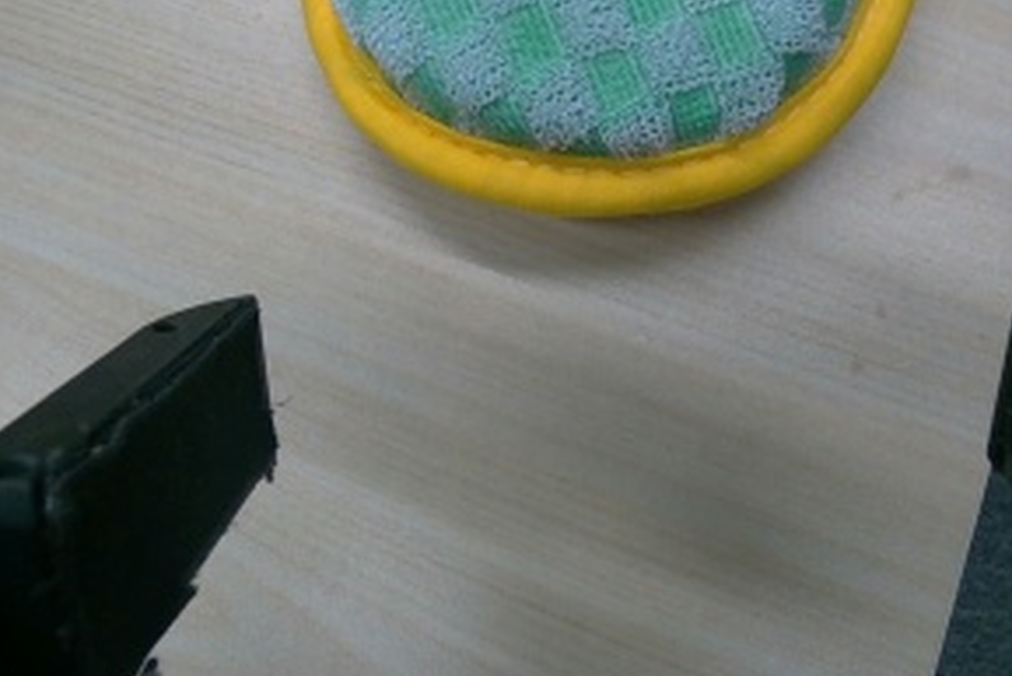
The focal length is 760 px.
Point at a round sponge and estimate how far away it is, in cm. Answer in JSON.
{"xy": [607, 22], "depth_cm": 12.4}
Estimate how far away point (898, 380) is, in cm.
13.9
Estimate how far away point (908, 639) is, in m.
0.13
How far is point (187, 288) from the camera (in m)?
0.15
